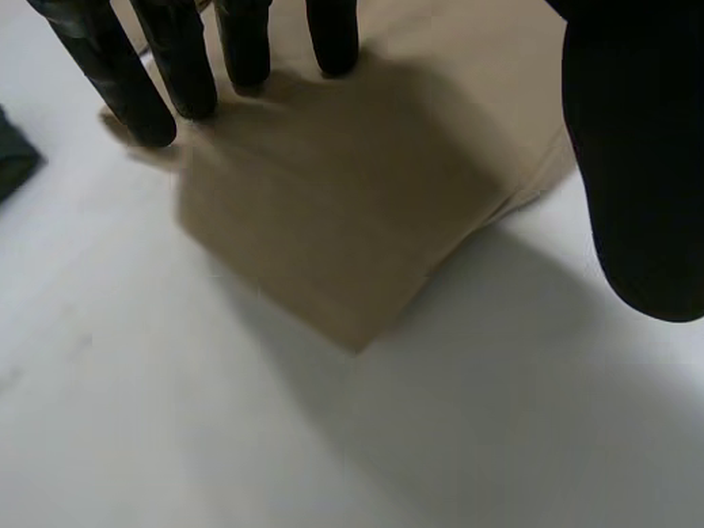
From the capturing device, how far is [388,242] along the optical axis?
0.551 feet

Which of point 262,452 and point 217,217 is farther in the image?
point 217,217

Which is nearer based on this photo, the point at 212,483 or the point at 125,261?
the point at 212,483

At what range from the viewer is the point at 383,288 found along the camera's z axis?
16.2 cm

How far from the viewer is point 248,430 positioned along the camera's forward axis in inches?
6.19

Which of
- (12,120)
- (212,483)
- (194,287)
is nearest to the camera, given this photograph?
(212,483)

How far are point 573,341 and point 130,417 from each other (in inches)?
5.58

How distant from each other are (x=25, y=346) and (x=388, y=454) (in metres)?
0.171

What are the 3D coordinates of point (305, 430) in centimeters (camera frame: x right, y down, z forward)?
(-1.3, 4.7, 15.0)

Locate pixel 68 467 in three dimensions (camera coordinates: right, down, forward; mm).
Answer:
(-96, 69, 179)

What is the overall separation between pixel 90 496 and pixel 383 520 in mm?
100

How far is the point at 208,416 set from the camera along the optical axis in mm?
166

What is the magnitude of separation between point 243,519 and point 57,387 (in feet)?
0.339

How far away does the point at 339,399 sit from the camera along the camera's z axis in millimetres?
150

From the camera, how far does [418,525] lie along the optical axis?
12.8 cm

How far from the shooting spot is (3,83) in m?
0.407

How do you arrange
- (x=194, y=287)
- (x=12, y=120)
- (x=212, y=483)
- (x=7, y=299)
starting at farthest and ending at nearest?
(x=12, y=120) → (x=7, y=299) → (x=194, y=287) → (x=212, y=483)

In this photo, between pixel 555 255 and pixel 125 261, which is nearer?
pixel 555 255

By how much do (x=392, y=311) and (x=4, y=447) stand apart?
0.157 meters

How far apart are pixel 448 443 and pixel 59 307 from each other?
0.179 metres

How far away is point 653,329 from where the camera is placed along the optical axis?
5.32 inches

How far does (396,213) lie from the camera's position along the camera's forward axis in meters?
0.171

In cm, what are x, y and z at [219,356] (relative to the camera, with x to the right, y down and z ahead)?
(-4.4, 3.1, 17.6)
